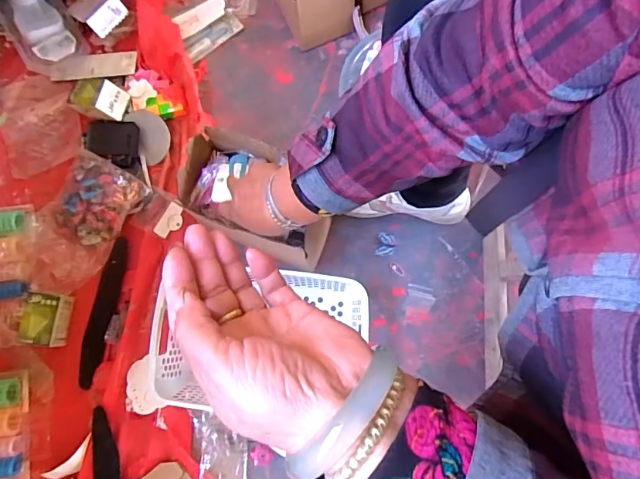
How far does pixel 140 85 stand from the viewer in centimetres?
77.2

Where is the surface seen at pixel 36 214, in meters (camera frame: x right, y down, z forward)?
(-0.477, -0.042, 0.747)

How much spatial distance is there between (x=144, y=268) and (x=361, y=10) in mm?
591

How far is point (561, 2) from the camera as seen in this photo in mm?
202

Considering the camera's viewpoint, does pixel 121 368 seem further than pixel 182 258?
Yes

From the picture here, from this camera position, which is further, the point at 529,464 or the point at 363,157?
the point at 363,157

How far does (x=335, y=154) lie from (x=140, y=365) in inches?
20.08

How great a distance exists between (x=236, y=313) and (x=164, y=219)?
1.679 feet

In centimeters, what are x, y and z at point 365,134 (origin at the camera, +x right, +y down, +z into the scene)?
(3.5, -8.0, 33.7)

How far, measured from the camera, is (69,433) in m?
0.68

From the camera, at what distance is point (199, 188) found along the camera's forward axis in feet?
2.07

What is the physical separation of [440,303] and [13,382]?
0.68 metres

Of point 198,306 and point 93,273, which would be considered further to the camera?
point 93,273

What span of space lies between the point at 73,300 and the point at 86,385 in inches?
5.31

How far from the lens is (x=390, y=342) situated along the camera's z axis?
70.6 cm

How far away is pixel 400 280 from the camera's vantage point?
72.4 cm

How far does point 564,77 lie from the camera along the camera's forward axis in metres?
0.22

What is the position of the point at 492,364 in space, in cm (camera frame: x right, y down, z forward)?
(26.0, 18.8, 66.7)

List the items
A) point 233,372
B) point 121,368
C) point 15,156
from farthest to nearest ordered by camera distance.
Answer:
point 15,156, point 121,368, point 233,372

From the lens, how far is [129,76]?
789mm

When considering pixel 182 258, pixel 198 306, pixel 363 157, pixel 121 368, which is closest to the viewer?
pixel 198 306

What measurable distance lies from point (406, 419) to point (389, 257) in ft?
1.75

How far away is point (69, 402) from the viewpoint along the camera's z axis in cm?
68.4
